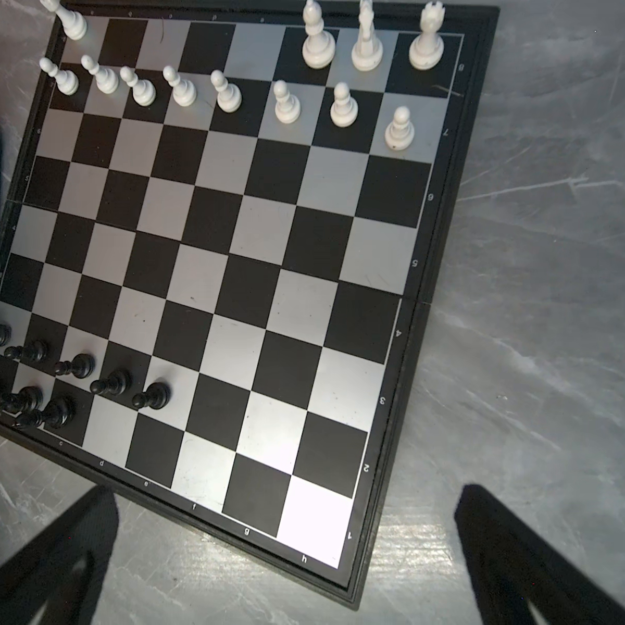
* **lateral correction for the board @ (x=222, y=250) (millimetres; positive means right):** -38
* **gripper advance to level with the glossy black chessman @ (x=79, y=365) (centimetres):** 13
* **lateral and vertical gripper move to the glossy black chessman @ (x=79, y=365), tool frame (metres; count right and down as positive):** -0.13, 0.05
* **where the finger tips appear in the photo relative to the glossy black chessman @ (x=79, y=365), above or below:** below
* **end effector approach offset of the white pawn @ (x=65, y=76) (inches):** 10
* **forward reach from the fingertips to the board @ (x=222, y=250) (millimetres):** 152
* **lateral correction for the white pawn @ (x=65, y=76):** left
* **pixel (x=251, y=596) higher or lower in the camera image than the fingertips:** lower
